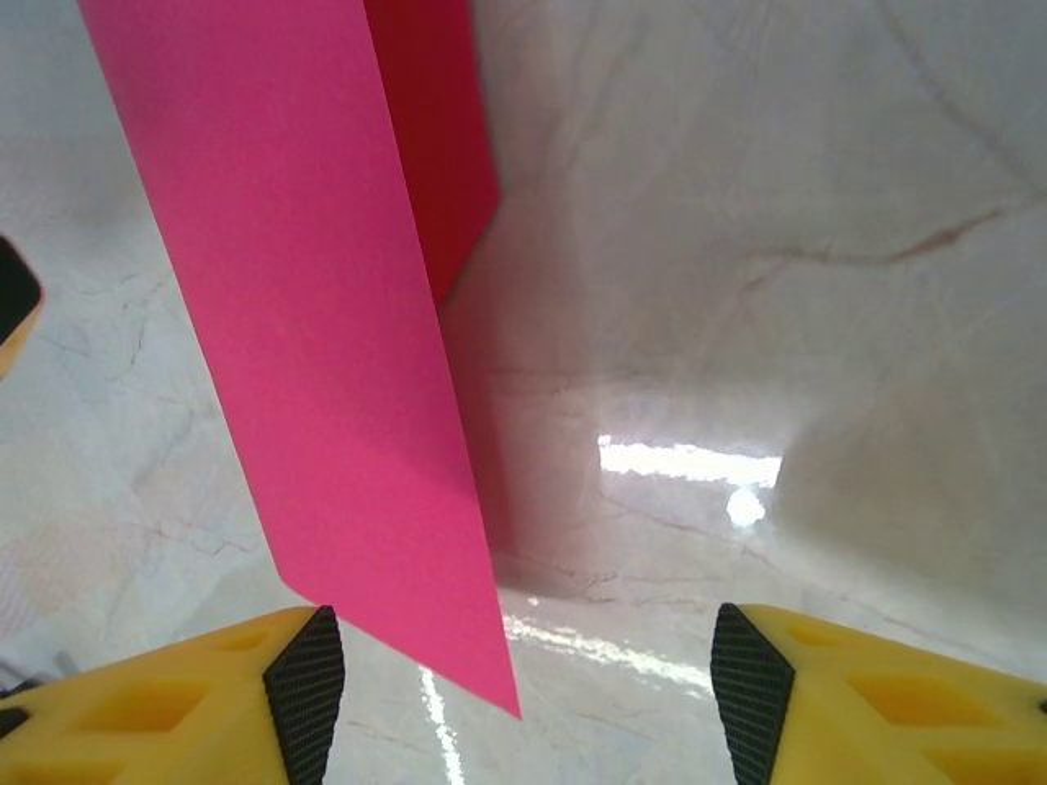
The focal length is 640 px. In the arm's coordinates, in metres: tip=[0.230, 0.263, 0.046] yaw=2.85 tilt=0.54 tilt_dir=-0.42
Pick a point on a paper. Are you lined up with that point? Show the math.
Paper: at (252, 110)
Where the gripper would land: (623, 515)
Error right in the picture ≈ -0.069 m
Error up in the picture ≈ 0.072 m
Picture right, in the arm's axes = (cos(yaw), sin(yaw)) = (cos(2.85), sin(2.85)) = (-0.958, 0.287)
Picture up, in the arm's axes = (-sin(yaw), cos(yaw)) = (-0.287, -0.958)
Move = error right × picture right + error up × picture up = -0.069 × (-0.958, 0.287) + 0.072 × (-0.287, -0.958) = (0.045, -0.089) m
New position = tip + move = (0.230, 0.263) + (0.045, -0.089) = (0.275, 0.174) m
Length of the move = √(0.045² + (-0.089)²) = 0.100 m
Lined up (within 0.02 m)? 0.100 ≥ 0.02, so no
